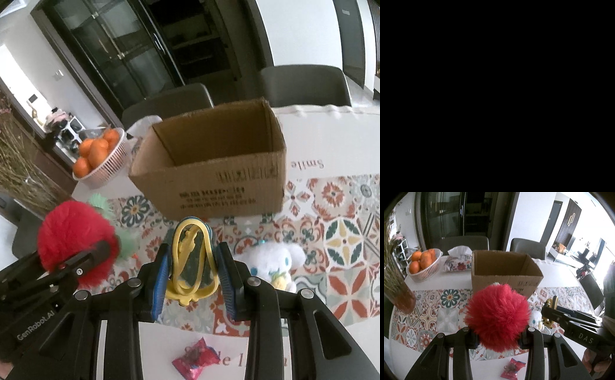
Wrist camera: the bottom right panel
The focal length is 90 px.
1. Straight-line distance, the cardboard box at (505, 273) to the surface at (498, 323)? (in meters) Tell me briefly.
The distance from the cardboard box at (505, 273) to the surface at (498, 323) is 0.370 m.
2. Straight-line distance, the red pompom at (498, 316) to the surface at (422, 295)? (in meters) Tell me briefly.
The distance from the red pompom at (498, 316) to the surface at (422, 295) is 0.441 m.
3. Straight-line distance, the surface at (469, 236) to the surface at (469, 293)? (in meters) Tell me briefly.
The distance from the surface at (469, 236) to the surface at (469, 293) is 0.404 m.
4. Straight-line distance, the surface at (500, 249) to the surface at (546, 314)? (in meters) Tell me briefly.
The distance from the surface at (500, 249) to the surface at (546, 314) is 1.637 m.
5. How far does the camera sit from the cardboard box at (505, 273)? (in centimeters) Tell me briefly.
The estimated depth of the cardboard box at (505, 273) from the camera is 42.0 cm.
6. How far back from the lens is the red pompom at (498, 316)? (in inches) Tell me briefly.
In this image, the depth of the red pompom at (498, 316) is roughly 2.7 in.
